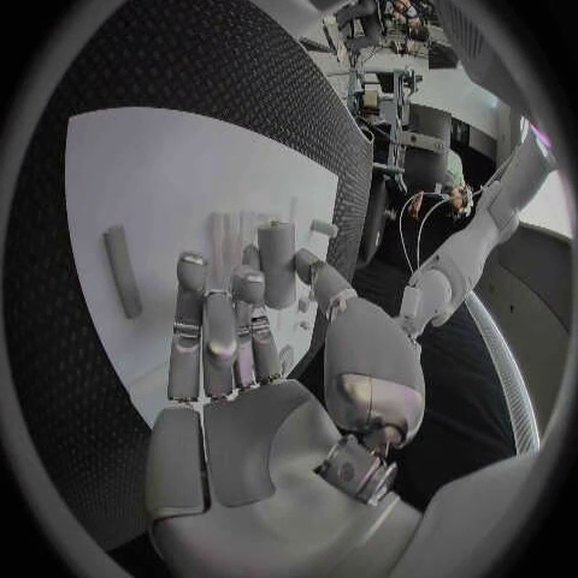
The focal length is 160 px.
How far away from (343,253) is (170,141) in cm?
48.5

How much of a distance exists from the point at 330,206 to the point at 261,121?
0.675ft

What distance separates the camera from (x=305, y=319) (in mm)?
366

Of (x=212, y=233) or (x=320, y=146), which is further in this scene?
(x=320, y=146)

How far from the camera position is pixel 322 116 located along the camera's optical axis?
20.2 centimetres

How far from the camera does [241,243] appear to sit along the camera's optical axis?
16.1cm

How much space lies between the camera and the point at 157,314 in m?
0.108

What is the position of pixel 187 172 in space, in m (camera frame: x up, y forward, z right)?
(0.070, 0.097, -0.073)

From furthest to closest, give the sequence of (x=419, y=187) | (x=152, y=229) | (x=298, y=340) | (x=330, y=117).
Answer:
(x=419, y=187) → (x=298, y=340) → (x=330, y=117) → (x=152, y=229)

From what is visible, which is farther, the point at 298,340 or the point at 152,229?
the point at 298,340

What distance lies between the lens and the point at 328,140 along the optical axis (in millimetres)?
236

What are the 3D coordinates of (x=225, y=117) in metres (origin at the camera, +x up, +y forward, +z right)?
(0.118, 0.104, -0.050)

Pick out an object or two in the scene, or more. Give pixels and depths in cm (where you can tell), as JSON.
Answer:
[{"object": "board", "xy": [167, 169], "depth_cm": 8.5}, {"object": "grey bar", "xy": [119, 272]}]

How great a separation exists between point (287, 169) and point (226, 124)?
0.294 feet

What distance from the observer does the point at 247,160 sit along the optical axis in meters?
0.135

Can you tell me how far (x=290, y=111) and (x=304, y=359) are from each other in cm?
47.7

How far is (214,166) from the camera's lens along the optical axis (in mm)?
112

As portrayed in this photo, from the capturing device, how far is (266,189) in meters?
0.165
